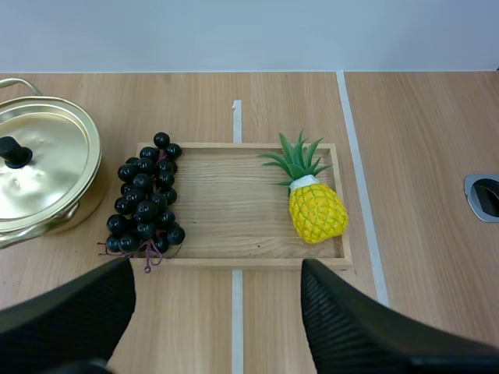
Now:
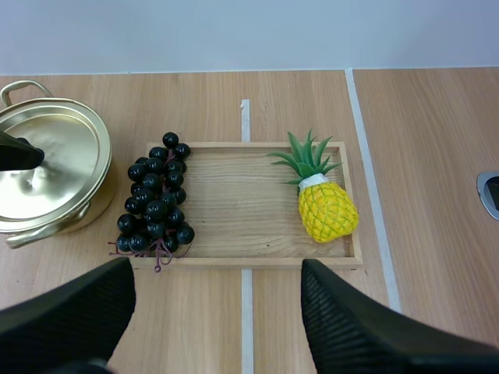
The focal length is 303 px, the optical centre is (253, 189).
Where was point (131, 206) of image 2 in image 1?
[121, 206]
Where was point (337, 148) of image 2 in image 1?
[327, 149]
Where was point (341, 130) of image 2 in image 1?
[332, 132]
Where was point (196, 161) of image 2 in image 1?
[188, 162]
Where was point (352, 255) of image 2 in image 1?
[342, 256]
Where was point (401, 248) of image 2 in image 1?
[390, 249]
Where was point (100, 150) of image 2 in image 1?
[90, 150]
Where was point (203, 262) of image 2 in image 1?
[194, 262]
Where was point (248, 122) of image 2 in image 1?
[240, 123]
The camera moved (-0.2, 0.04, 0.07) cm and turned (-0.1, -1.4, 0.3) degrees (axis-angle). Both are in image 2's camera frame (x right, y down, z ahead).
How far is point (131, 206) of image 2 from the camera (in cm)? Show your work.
Same point in image 1: (121, 206)
Lens distortion: small
Corrected for the turn = (121, 206) rotated by (0.1, 1.4, -0.3) degrees = (130, 206)
Shift in x = 130 − 131 = -1 px, too small to triangulate
Depth by eye ≈ 31.8 cm
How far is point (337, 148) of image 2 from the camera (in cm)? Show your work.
Same point in image 1: (327, 149)
Lens distortion: small
Corrected for the turn = (327, 149) rotated by (0.1, 1.4, -0.3) degrees = (335, 148)
Shift in x = 335 − 337 = -2 px, too small to triangulate
Depth by eye ≈ 39.6 cm
